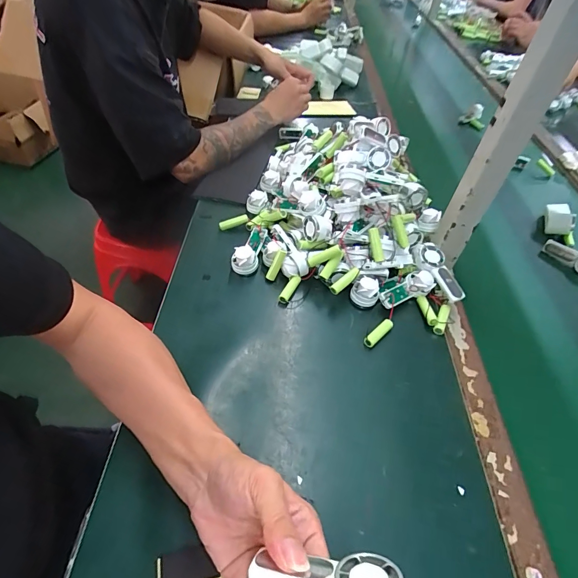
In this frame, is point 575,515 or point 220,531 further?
point 575,515

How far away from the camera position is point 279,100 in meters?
0.873

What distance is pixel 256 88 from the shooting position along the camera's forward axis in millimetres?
1168

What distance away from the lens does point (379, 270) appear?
55.5 centimetres

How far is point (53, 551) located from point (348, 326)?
42.3 cm

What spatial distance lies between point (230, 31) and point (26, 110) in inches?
69.99

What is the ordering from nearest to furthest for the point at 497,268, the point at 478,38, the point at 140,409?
the point at 140,409, the point at 497,268, the point at 478,38

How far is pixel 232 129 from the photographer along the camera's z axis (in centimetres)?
80.5

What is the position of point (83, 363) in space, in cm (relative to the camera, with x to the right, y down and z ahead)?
(-22.0, 8.0, 39.6)

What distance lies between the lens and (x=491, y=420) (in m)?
0.446

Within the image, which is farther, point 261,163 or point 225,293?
point 261,163

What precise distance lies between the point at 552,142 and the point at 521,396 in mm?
816

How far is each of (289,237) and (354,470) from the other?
1.130ft

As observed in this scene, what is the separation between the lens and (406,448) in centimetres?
41.2

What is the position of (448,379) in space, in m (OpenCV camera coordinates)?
(0.207, 0.118, 0.482)

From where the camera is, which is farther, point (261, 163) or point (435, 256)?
point (261, 163)

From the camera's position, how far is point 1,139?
2137mm

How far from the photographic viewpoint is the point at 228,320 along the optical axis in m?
0.516

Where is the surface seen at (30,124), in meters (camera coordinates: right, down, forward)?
(-1.517, -0.963, 2.174)

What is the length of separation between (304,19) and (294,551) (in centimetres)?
180.7

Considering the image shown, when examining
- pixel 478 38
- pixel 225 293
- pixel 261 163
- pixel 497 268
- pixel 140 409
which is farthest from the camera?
pixel 478 38

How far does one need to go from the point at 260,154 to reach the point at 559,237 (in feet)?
2.044

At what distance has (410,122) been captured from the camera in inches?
44.25
